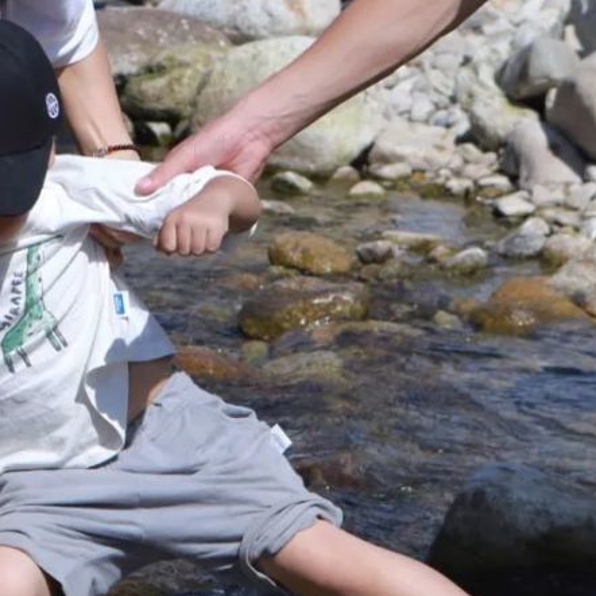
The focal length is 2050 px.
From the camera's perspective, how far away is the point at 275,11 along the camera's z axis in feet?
28.0

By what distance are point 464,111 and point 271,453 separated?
4961 millimetres

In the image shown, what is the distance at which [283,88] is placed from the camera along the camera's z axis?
3.20 metres

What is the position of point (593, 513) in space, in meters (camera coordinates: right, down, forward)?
(0.60, 0.44, 4.19)

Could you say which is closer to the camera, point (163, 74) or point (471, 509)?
point (471, 509)

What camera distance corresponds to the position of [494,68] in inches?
325

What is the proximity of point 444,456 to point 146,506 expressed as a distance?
1.86 m

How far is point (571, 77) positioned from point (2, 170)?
4.87m

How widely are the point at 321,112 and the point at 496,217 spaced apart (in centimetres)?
397

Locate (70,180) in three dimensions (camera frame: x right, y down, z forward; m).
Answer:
(-0.34, -0.18, 3.08)

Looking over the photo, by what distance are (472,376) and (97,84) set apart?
7.89 feet

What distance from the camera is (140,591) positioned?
405cm

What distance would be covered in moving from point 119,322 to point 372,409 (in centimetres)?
203

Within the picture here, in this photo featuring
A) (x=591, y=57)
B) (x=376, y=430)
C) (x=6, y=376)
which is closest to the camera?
(x=6, y=376)

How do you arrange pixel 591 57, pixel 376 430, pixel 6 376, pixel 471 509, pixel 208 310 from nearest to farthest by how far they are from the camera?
pixel 6 376 < pixel 471 509 < pixel 376 430 < pixel 208 310 < pixel 591 57

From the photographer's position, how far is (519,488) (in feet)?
13.7

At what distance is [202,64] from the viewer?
7818 mm

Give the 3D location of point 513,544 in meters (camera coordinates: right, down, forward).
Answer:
(0.43, 0.49, 4.13)

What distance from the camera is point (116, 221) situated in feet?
10.00

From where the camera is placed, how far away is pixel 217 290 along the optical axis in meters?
6.10

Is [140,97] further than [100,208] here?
Yes

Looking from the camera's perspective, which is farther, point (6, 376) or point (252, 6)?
point (252, 6)

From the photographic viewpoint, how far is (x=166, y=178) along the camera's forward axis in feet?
9.98
